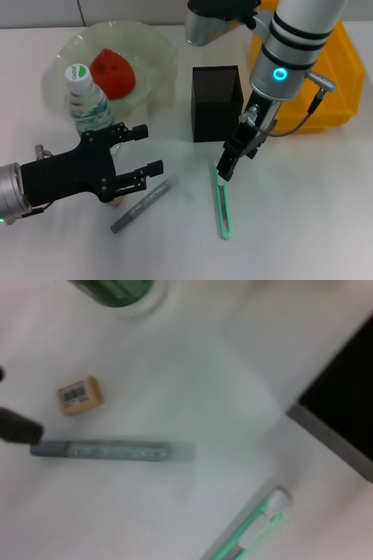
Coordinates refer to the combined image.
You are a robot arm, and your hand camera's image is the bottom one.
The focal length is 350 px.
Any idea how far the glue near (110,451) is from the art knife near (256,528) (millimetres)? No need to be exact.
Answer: About 120 mm
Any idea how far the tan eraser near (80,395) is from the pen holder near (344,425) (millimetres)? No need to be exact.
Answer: About 197 mm
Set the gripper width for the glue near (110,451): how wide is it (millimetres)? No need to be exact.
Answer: About 15 mm
